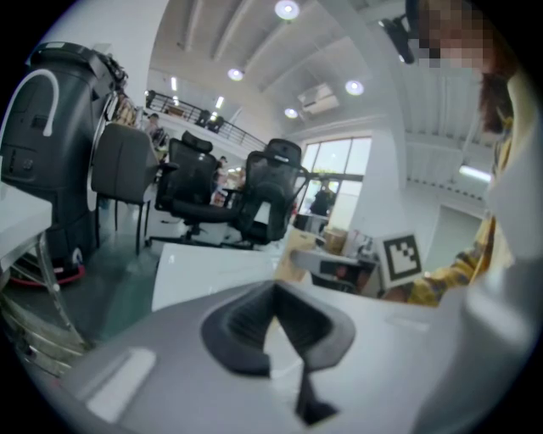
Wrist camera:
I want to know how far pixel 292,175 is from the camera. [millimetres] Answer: 992mm
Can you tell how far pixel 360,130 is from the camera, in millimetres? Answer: 3600mm
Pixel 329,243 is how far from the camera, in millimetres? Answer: 3349mm
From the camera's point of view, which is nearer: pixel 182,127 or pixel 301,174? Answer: pixel 301,174
